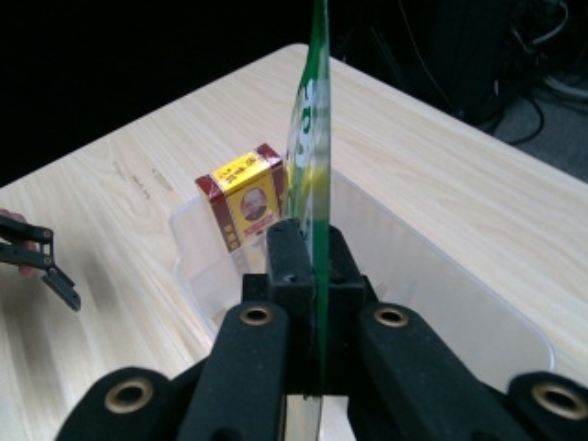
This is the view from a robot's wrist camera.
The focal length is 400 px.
The camera sees the box seen at (243, 197) at a depth of 28 cm.
Seen from the camera, pixel (550, 408) lies at a depth of 5 cm.
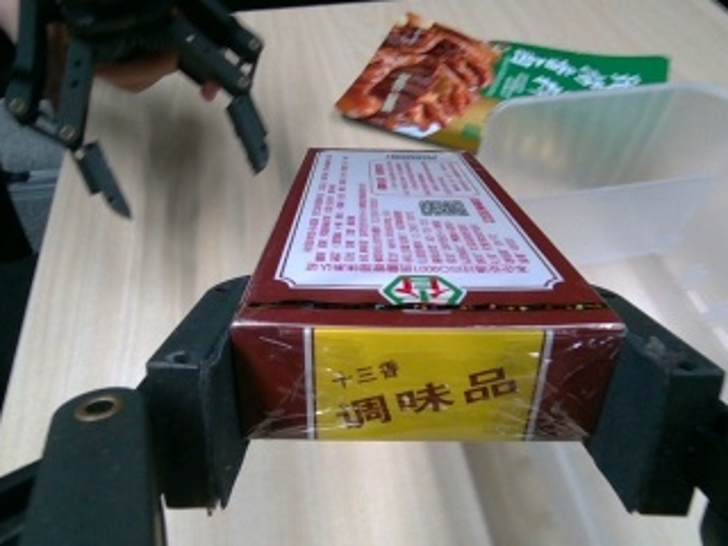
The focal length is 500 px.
The camera sees pixel (244, 335) at a depth of 7 cm.
Seen from the camera, the dark red box seen at (422, 278) lies at a depth of 8 cm.
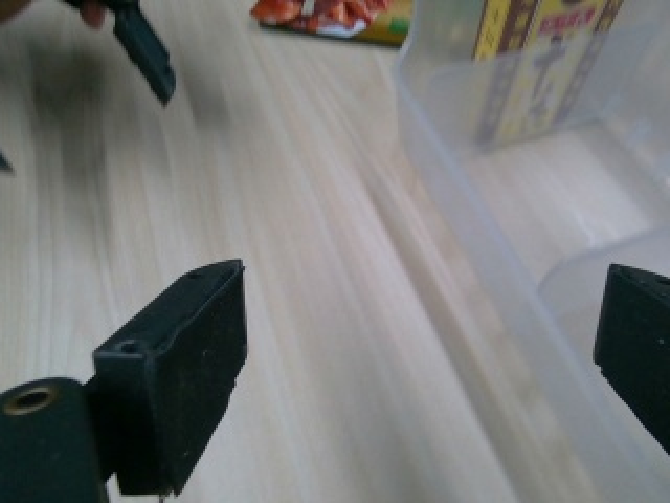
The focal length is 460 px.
The camera sees pixel (499, 478) at a depth of 17 cm.
Seen from the camera, pixel (143, 390) lies at a depth of 6 cm.
